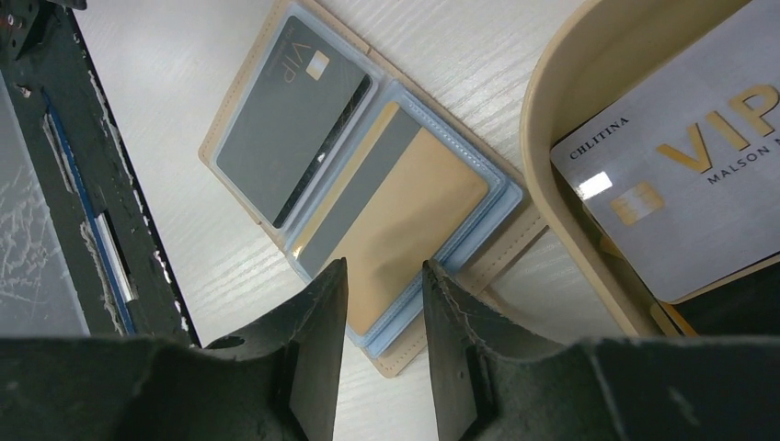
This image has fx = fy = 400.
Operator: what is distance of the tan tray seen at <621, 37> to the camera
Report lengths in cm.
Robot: Its depth is about 11.5 centimetres.
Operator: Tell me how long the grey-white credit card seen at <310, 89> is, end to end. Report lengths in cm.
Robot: Estimated 8.5 centimetres.
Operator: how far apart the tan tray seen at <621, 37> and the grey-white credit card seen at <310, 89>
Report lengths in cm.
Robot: Around 12.0 centimetres.
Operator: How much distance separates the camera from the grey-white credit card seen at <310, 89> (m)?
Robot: The depth is 0.178 metres.
